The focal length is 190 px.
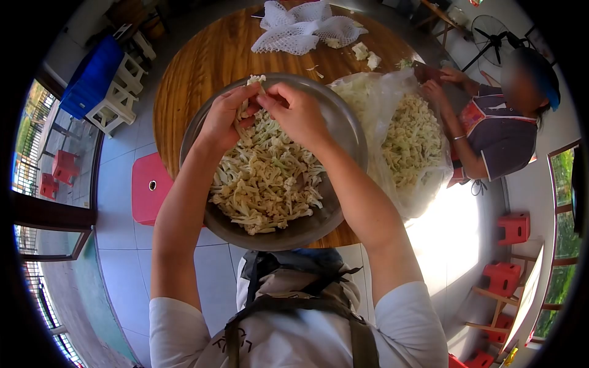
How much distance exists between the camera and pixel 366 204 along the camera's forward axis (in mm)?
262

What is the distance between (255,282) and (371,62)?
0.75m

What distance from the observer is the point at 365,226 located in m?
0.27

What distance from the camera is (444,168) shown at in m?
0.39

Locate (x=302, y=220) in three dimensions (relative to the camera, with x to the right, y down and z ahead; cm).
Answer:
(0.7, 6.3, 38.4)

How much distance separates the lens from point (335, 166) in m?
0.26

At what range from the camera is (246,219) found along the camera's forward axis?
12.38 inches

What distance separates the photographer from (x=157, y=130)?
411 mm

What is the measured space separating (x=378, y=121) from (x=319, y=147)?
0.545 feet

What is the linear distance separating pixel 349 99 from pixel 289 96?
0.21m

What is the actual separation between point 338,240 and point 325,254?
112mm

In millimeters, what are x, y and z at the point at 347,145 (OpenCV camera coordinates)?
(98, -91, 370)

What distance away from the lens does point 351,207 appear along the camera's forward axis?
0.904 feet

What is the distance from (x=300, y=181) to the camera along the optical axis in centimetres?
40.9

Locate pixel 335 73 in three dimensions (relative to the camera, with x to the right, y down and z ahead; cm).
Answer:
(11.1, -35.6, 48.8)

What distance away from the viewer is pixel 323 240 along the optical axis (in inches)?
15.93
